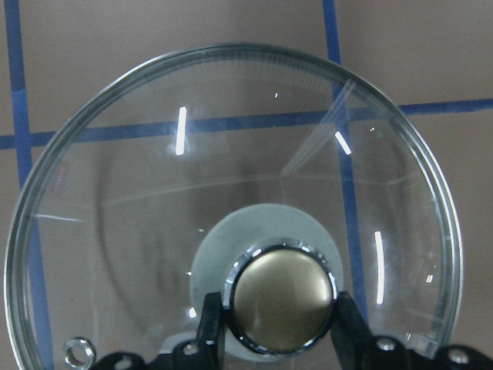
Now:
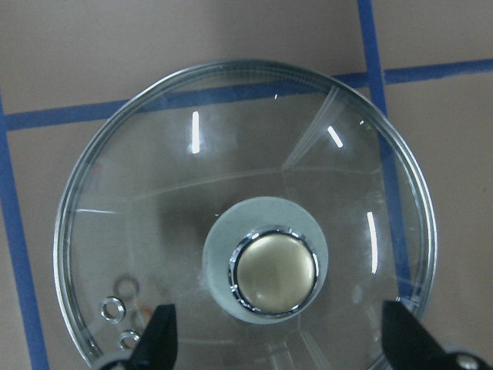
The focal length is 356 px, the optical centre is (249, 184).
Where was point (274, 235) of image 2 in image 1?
moved
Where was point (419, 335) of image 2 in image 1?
on the gripper
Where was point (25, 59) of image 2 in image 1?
[50, 88]
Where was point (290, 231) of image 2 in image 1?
moved
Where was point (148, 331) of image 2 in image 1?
on the gripper
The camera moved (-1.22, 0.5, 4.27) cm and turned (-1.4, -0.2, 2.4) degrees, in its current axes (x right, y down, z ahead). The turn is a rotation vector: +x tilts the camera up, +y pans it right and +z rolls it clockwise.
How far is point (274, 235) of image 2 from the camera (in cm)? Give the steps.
Same point in image 1: it moved, so can't triangulate
Depth ≈ 16.8 cm
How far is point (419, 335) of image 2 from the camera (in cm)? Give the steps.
Same point in image 1: it moves with the camera, so can't triangulate
Depth ≈ 11.8 cm
